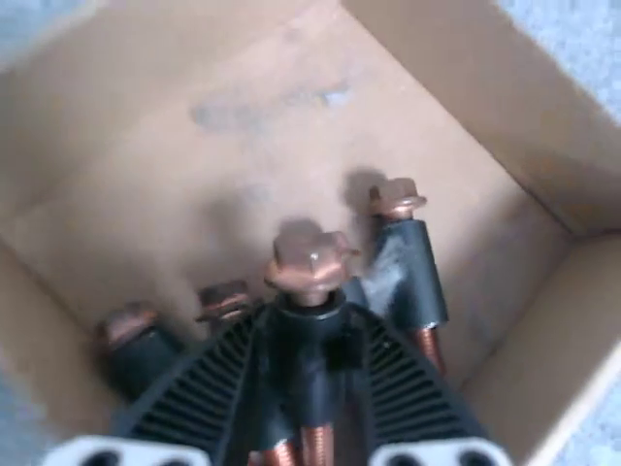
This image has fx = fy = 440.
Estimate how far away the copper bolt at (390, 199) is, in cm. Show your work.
Physical size ~ 2.0 cm
Endpoints: (370, 199), (425, 199)
Size in pixels = 425 - 370 = 55 px
Distance = focal length * physical size / size in pixels = 440 * 2.0 / 55 = 16.0 cm
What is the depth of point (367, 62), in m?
0.180
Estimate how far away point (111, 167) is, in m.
0.156
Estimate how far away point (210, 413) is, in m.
0.084
